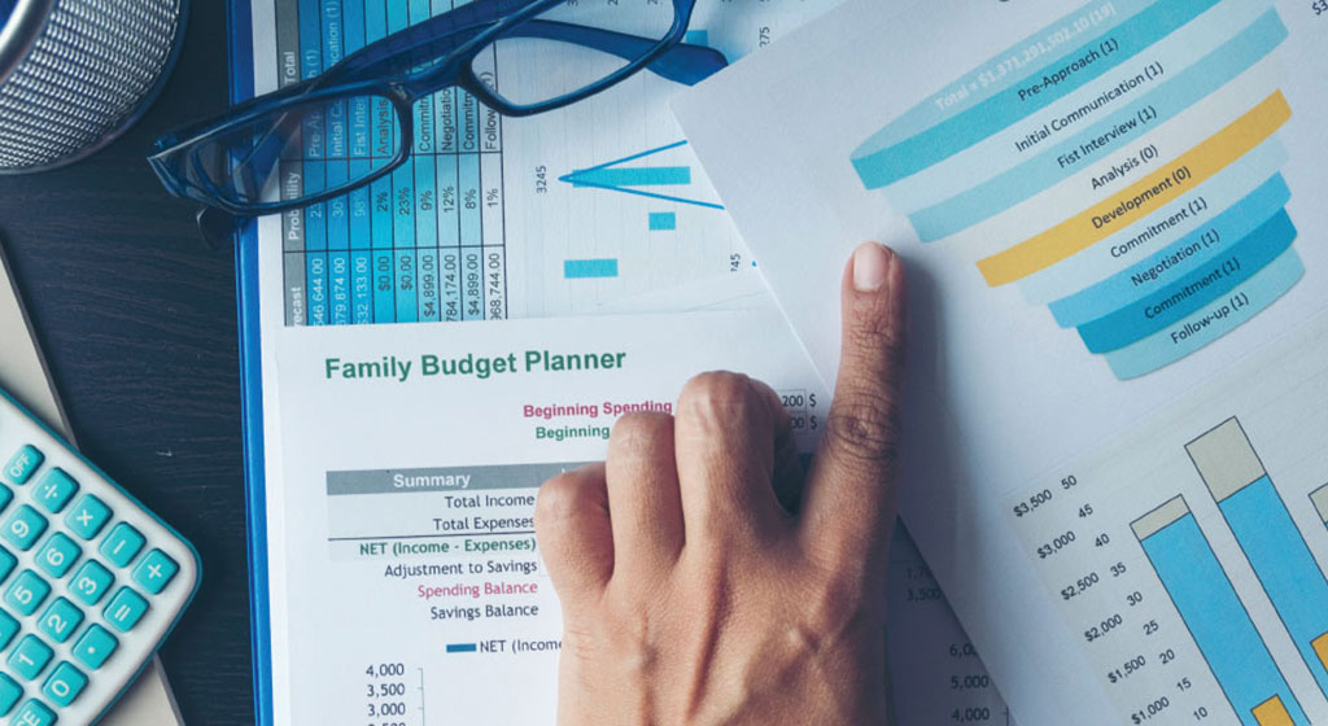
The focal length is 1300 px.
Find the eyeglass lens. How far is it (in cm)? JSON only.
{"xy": [302, 152], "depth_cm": 32.7}
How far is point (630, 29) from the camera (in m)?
0.33
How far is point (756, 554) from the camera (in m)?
0.30
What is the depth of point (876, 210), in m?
0.32
